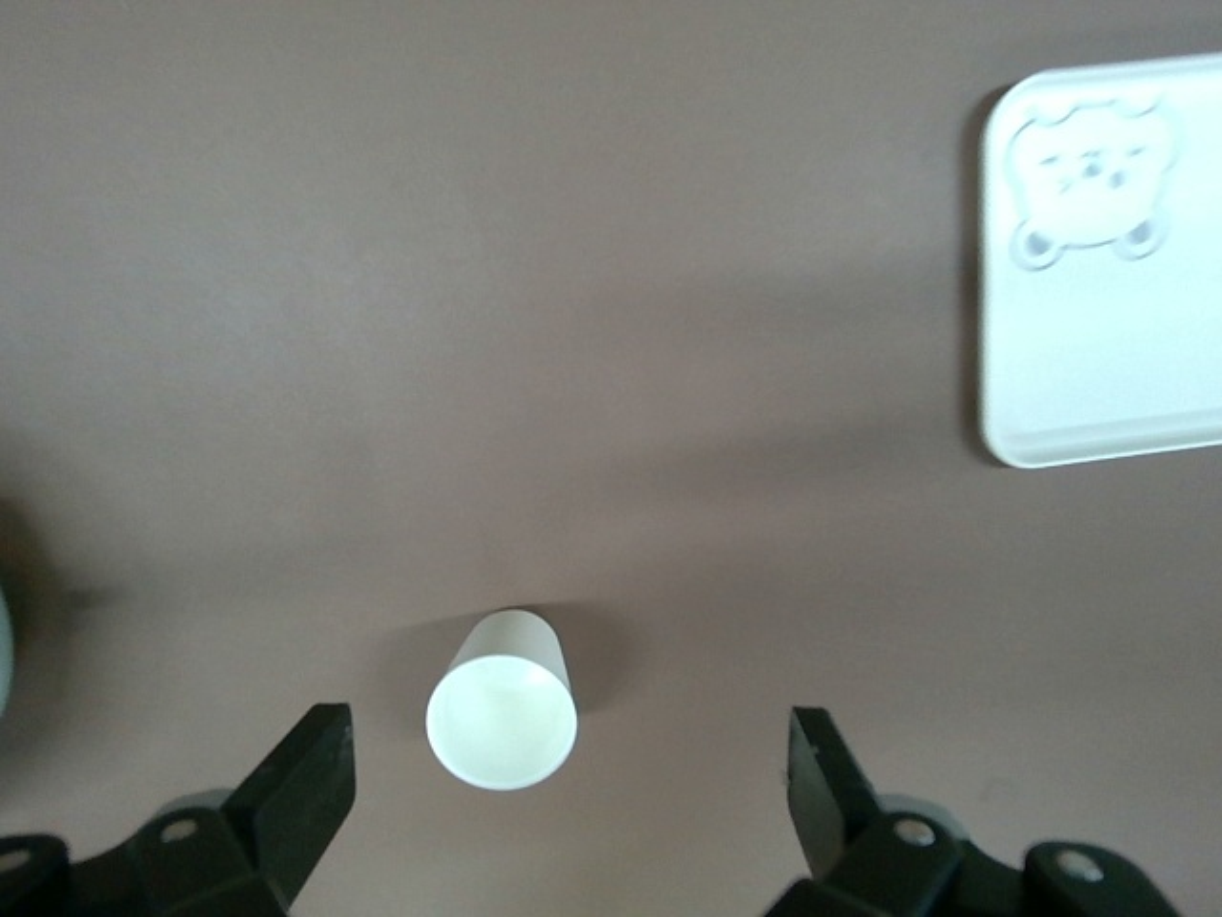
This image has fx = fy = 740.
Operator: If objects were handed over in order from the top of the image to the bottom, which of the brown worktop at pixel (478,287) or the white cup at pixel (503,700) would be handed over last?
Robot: the white cup
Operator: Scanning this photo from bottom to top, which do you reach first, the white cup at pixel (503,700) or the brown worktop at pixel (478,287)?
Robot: the white cup
